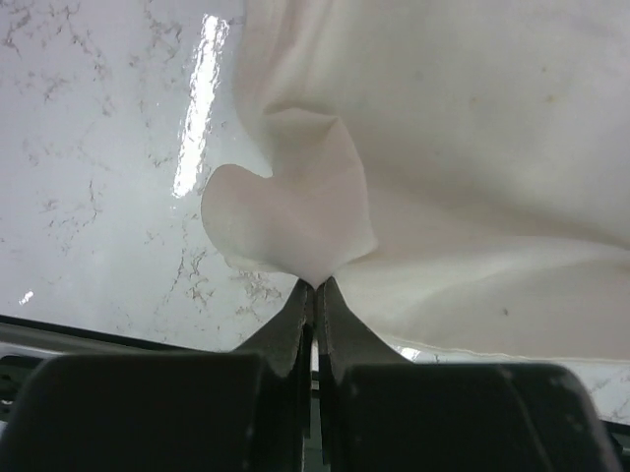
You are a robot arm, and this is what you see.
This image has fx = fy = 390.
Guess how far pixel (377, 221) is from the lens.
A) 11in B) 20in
A
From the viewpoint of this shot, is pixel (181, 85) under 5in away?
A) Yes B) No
B
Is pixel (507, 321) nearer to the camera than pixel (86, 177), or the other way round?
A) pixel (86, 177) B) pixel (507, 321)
A
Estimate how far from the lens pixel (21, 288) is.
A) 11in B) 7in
A
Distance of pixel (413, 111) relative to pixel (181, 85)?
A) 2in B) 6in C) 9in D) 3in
B
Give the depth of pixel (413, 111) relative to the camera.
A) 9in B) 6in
A
